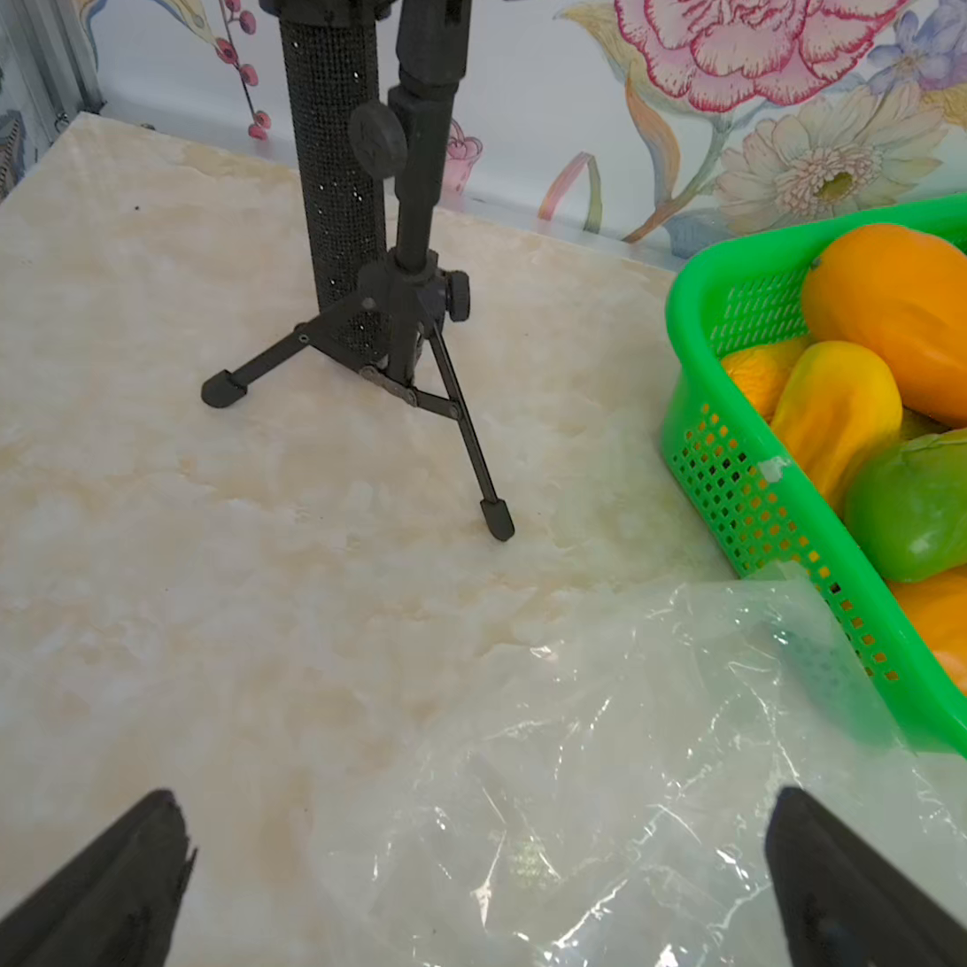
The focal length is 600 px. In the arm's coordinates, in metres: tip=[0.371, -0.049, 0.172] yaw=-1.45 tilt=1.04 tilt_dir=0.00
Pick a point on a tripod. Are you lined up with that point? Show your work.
Tripod: pixel (401, 132)
Where the gripper would land, going straight down: (394, 862)
Offset right in the picture ≈ -0.025 m
Offset up in the picture ≈ 0.195 m
Picture right, in the arm's axes = (cos(yaw), sin(yaw)) = (cos(-1.45), sin(-1.45)) = (0.121, -0.993)
Picture up, in the arm's axes = (-sin(yaw), cos(yaw)) = (0.993, 0.121)
Move = offset right · picture right + offset up · picture up = -0.025 · (0.121, -0.993) + 0.195 · (0.993, 0.121) = (0.191, 0.048) m
Target = tip + move = (0.371, -0.049) + (0.191, 0.048) = (0.562, -0.001) m
Length of the move = √(0.191² + 0.048²) = 0.197 m
Lined up (within 0.02 m)? 0.197 ≥ 0.02, so no
